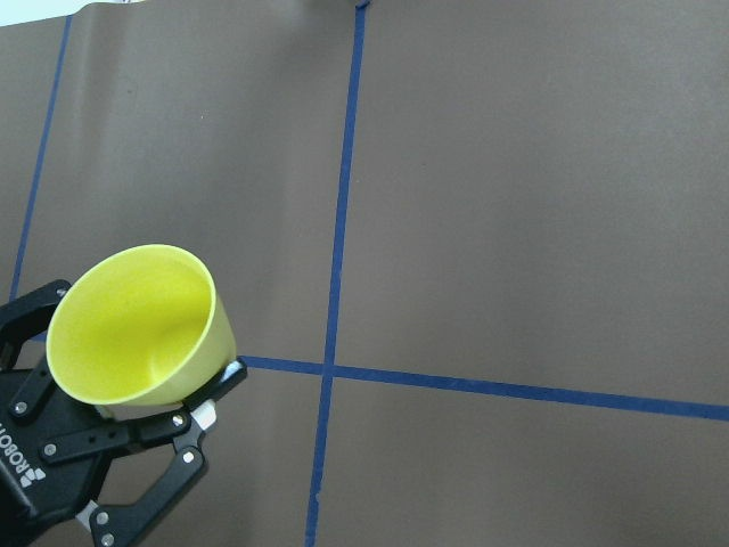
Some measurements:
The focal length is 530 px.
depth of the yellow cup at pixel (140, 333): 292 millimeters.
the yellow cup at pixel (140, 333) width across: 81 millimeters.
